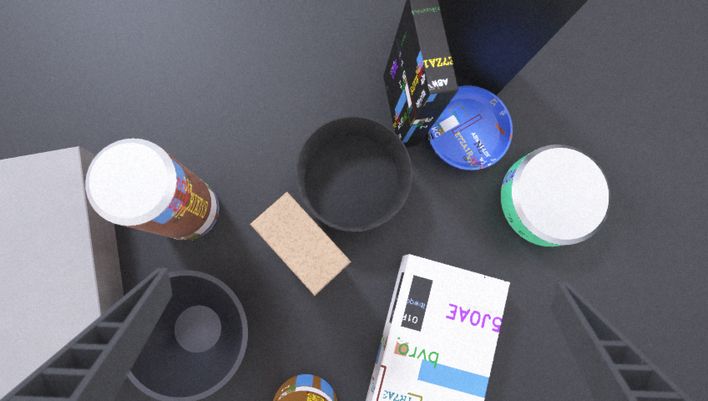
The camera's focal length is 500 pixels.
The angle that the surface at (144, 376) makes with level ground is 71 degrees.
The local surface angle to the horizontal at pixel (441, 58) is 0 degrees.
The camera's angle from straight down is 9 degrees.
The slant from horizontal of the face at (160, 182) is 0 degrees.
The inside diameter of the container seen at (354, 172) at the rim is 9 cm.
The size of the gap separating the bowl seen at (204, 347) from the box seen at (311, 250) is 5 cm.
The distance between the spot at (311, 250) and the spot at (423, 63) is 14 cm.
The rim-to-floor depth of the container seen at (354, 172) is 4 cm.
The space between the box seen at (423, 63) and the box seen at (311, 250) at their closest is 11 cm.
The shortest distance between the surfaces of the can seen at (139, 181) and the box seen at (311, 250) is 5 cm.
